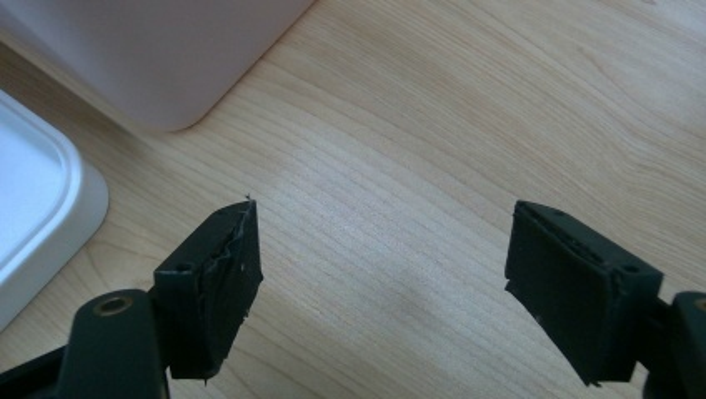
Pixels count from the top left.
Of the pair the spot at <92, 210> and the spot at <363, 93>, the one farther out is the spot at <363, 93>.
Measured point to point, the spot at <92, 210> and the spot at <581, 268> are 166 millimetres apart.
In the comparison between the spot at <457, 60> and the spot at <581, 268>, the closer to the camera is the spot at <581, 268>.
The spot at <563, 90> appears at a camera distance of 188 millimetres.
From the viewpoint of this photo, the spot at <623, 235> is 166 millimetres away.
